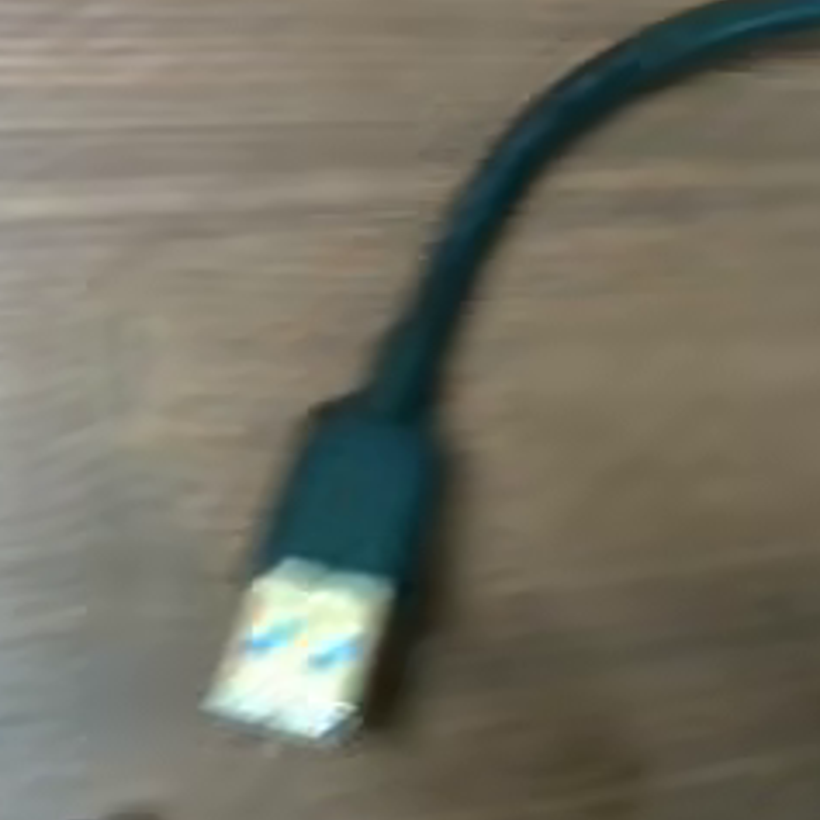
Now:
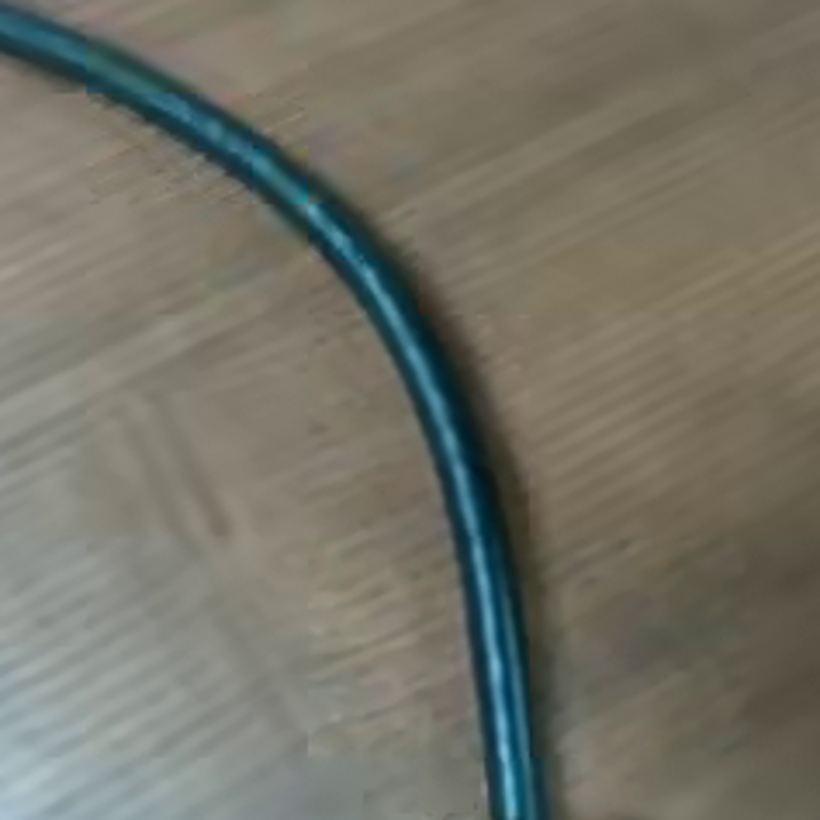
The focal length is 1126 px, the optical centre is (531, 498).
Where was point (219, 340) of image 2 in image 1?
[210, 228]
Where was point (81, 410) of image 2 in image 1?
[49, 236]
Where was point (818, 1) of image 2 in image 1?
out of view
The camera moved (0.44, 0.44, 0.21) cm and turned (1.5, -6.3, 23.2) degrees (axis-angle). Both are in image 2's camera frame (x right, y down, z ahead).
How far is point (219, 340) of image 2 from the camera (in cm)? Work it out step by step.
Same point in image 1: (210, 228)
Lens distortion: small
Corrected for the turn = (210, 228) rotated by (-1.5, 6.3, -23.2) degrees = (267, 384)
Shift in x = 267 - 219 = 48 px
Pixels from centre = 267 - 531 = -264 px
Depth = (focal length * move right - pixels from centre * move ahead) / shift = (1126 * 0.44 - (-264) * 0.21) / 48 = (495.44 - (-55.44)) / 48 = 550.88 / 48 = 11.5 cm
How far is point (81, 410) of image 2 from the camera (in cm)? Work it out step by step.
Same point in image 1: (49, 236)
Lens distortion: small
Corrected for the turn = (49, 236) rotated by (-1.5, 6.3, -23.2) degrees = (133, 453)
Shift in x = 133 - 81 = 52 px
Pixels from centre = 133 - 531 = -398 px
Depth = (focal length * move right - pixels from centre * move ahead) / shift = (1126 * 0.44 - (-398) * 0.21) / 52 = (495.44 - (-83.58)) / 52 = 579.02 / 52 = 11.1 cm
